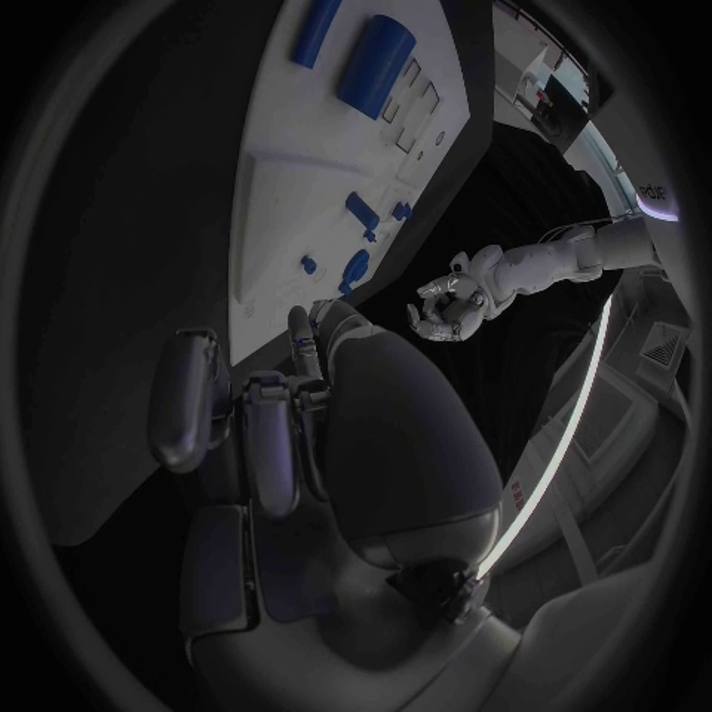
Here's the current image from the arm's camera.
ok so pixel (242, 261) and pixel (467, 206), which one is further away from the camera in this shot
Answer: Pixel (467, 206).
What distance separates the board @ (297, 195) from the camera?
Answer: Around 13.3 cm.
Estimate the distance from the camera to pixel (203, 304).
Answer: Around 14.8 cm.
Pixel (481, 405) — depth?
Answer: Around 91.4 cm.
Depth reading at pixel (393, 177)?
Answer: Around 23.4 cm.
From the camera, how far is pixel (312, 169)?
Answer: Around 12.5 cm.
